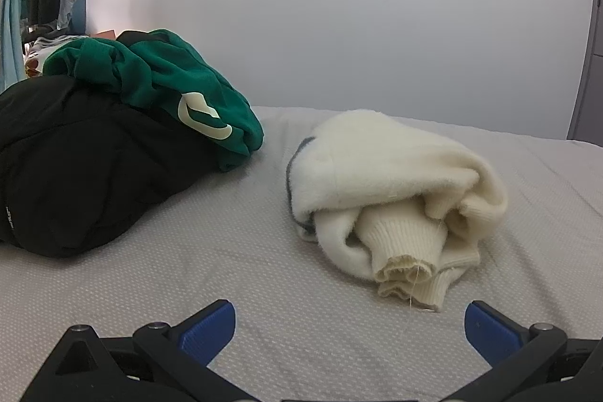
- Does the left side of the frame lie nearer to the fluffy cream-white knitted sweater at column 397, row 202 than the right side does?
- no
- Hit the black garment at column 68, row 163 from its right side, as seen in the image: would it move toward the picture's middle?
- no
